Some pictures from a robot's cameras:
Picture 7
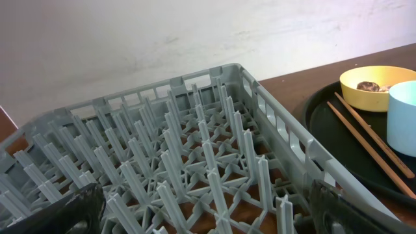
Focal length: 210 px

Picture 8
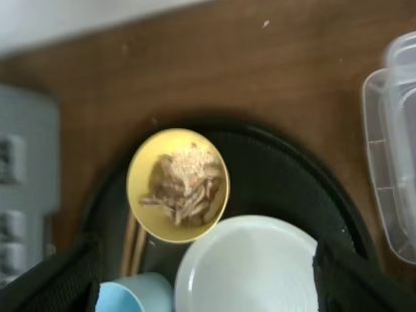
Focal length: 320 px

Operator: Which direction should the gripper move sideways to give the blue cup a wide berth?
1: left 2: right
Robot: 2
